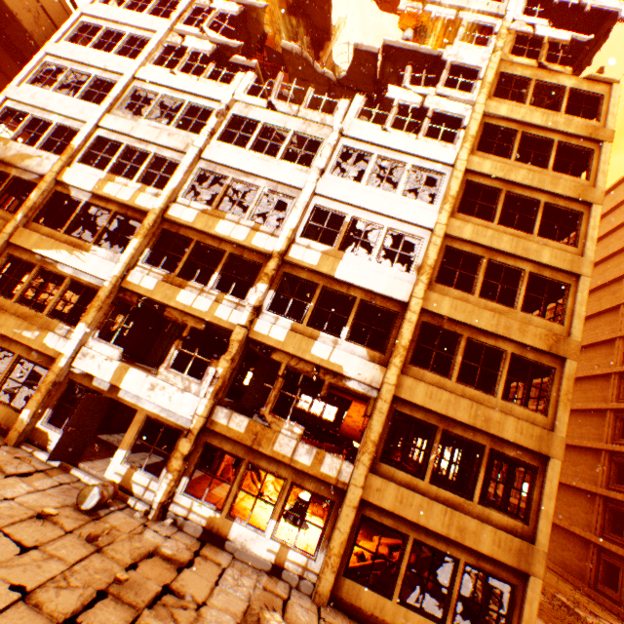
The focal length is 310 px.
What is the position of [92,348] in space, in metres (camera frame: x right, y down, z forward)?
(-7.38, 1.23, 10.48)

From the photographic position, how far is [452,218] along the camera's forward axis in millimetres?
11273

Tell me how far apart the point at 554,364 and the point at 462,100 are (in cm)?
1106

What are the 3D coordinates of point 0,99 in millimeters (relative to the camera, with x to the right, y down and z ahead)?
(-14041, -9558, 14062)

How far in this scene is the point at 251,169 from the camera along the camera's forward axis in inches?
485

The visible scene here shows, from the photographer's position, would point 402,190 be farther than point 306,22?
No

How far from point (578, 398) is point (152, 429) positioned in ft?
110

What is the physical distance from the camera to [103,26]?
50.9ft

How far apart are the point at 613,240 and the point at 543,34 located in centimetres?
2529

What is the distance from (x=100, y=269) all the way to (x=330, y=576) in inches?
475

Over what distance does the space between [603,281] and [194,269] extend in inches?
1398

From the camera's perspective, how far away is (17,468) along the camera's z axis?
26.9 ft

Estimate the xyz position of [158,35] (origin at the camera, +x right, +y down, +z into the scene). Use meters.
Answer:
(-7.30, -13.14, 14.83)

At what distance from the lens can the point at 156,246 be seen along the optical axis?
1169cm

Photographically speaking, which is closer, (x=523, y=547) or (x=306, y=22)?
(x=523, y=547)

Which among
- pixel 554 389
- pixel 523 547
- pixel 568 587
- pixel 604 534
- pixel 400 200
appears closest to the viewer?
pixel 523 547

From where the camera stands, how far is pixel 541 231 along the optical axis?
13648mm

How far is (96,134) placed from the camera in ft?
43.9

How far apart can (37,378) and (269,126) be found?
1734cm

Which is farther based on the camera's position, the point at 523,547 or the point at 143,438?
the point at 143,438

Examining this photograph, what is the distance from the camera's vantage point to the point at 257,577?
8.02m

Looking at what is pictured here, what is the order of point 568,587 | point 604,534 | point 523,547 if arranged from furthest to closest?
point 604,534, point 568,587, point 523,547

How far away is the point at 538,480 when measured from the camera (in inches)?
346
